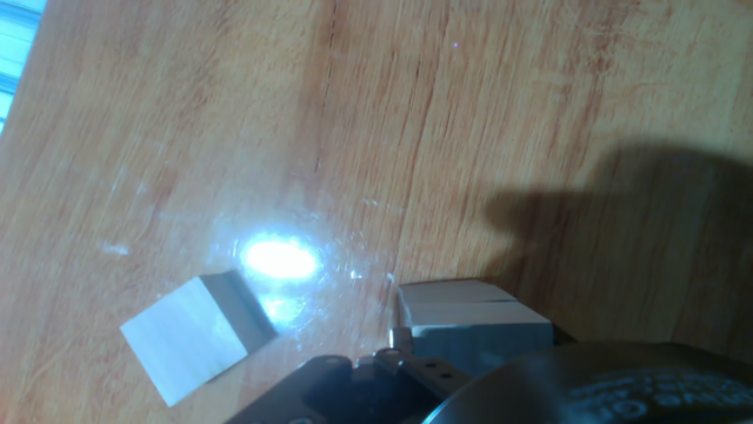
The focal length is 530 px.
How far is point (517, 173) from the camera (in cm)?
34.0
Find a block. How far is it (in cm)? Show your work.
Position in the image: (205, 328)
Opposite edges: (143, 367), (253, 295)
Apparent span = √((253 − 143)² + (367 − 295)²) = 131 px
True span ≈ 7.4 cm
Depth = focal length × true span ÷ apparent span = 530 × 7.4 ÷ 131 = 29.9 cm
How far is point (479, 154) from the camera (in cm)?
34.0
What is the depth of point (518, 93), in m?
0.342
